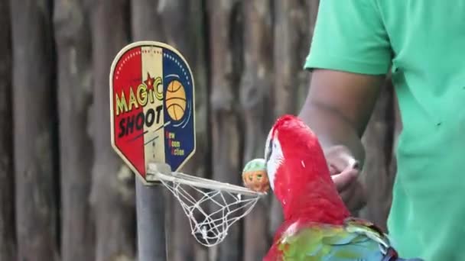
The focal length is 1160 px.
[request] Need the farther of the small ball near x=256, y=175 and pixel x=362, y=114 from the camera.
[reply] That would be pixel x=362, y=114.
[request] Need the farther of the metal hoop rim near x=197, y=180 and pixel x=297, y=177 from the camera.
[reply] That would be the metal hoop rim near x=197, y=180.
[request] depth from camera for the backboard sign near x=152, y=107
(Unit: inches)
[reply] I'd say 76.2 in.
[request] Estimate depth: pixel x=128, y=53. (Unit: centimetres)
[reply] About 190.9 cm.
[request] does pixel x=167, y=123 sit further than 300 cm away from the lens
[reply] No
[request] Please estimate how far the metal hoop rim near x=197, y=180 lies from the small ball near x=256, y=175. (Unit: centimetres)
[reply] roughly 23.0 cm
